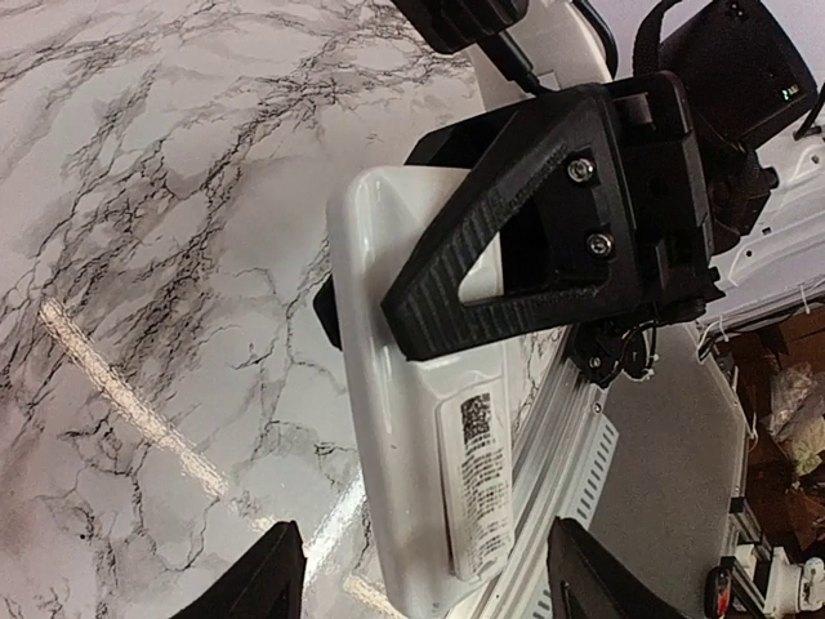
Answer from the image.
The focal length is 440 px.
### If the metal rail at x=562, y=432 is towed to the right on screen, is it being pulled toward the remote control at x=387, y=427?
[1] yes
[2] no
[2] no

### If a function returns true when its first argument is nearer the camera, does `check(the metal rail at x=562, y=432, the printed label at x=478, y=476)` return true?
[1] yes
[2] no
[2] no

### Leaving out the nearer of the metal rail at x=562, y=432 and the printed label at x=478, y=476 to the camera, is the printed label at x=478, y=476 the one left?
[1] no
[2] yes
[1] no

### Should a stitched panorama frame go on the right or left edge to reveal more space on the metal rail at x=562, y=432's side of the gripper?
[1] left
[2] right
[2] right

